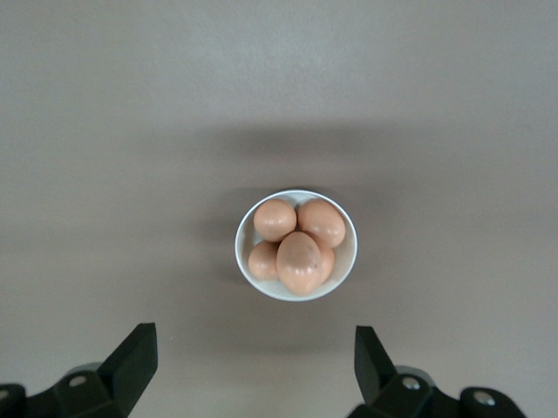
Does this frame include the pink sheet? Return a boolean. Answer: False
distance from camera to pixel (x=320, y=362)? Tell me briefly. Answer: Looks like 43.9 centimetres.
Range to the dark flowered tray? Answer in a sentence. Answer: This image doesn't seem to have a dark flowered tray in it.
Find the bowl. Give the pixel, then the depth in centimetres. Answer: (x=243, y=254), 34.6 centimetres
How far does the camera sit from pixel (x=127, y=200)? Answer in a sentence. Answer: The depth is 36.4 centimetres.
